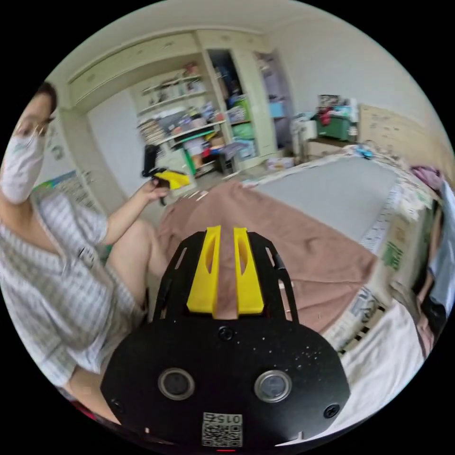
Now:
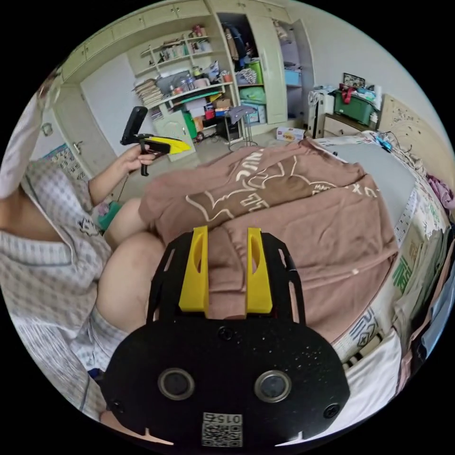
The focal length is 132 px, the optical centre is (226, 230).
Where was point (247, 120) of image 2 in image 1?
[240, 155]
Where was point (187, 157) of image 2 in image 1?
[190, 191]
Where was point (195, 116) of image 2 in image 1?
[194, 154]
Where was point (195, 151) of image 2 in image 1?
[197, 185]
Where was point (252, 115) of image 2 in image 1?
[244, 151]
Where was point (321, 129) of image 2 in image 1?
[306, 154]
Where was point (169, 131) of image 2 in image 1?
[171, 168]
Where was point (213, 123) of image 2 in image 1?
[210, 160]
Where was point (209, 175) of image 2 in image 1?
[211, 202]
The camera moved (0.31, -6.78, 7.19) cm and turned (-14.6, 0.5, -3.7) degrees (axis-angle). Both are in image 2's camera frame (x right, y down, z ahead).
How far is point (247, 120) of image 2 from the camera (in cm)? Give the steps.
In image 1: (240, 155)
Lens distortion: too large to triangulate
Estimated depth ≈ 170.0 cm
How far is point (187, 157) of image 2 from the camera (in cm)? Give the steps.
In image 1: (190, 191)
Lens distortion: too large to triangulate
Estimated depth ≈ 192.6 cm
